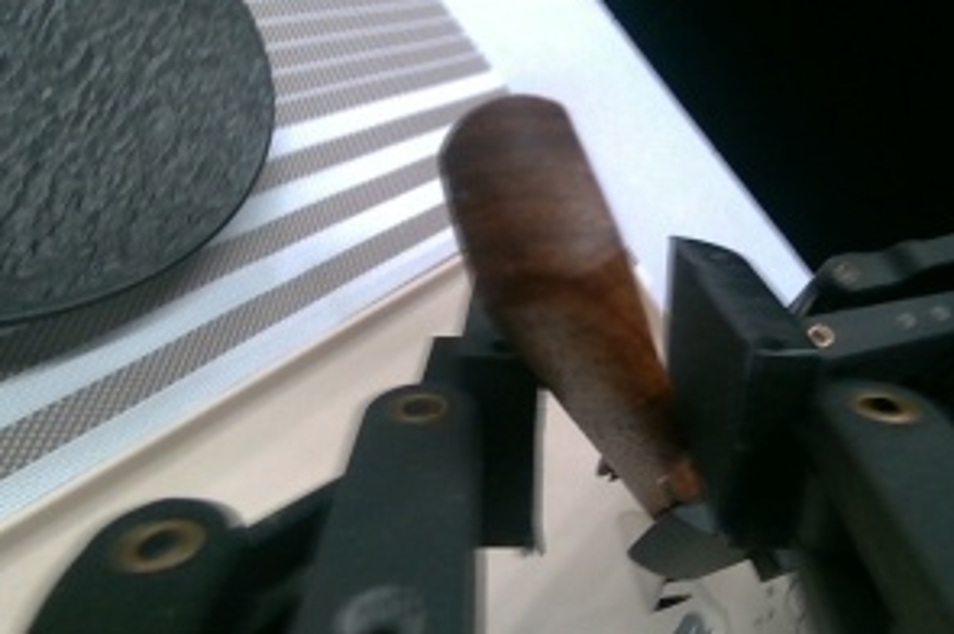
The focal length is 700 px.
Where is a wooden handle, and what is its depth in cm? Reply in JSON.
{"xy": [544, 250], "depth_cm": 7.1}
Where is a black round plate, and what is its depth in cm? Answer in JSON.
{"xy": [59, 72], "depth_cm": 22.2}
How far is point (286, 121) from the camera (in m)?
0.284
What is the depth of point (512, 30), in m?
0.425
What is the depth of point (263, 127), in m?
0.244
